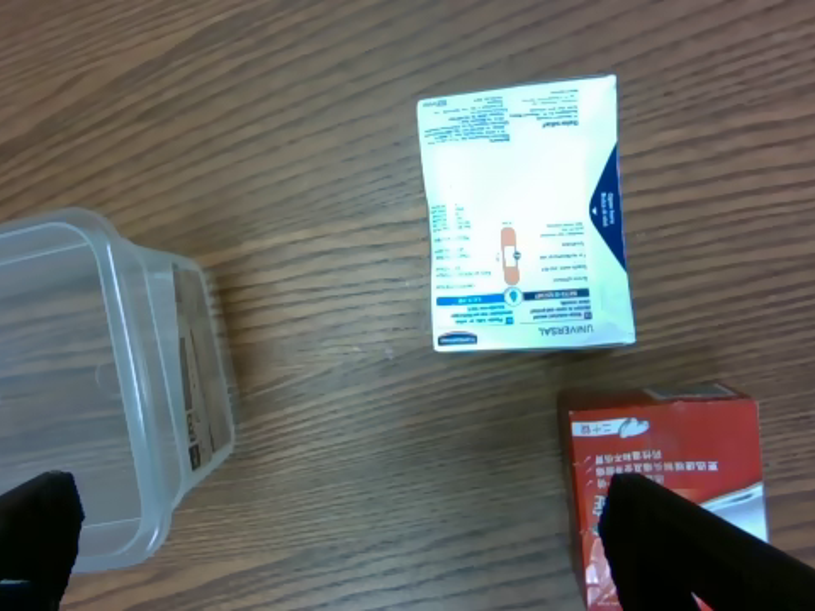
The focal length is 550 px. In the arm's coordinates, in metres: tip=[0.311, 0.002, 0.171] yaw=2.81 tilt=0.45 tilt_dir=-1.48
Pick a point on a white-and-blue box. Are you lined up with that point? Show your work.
White-and-blue box: pixel (525, 214)
Where the gripper would land: (406, 366)
Gap right in the image ≈ 0.051 m
Gap up in the image ≈ 0.069 m
Image right, in the arm's axes = (cos(yaw), sin(yaw)) = (cos(2.81), sin(2.81)) = (-0.946, 0.326)
Image up, in the arm's axes = (-sin(yaw), cos(yaw)) = (-0.326, -0.946)
Move = gap right × image right + gap up × image up = 0.051 × (-0.946, 0.326) + 0.069 × (-0.326, -0.946) = (-0.071, -0.049) m
Goal = tip + move = (0.311, 0.002) + (-0.071, -0.049) = (0.240, -0.047) m
Distance to move = √((-0.071)² + (-0.049)²) = 0.086 m
Lined up (within 0.02 m)? 0.086 ≥ 0.02, so no
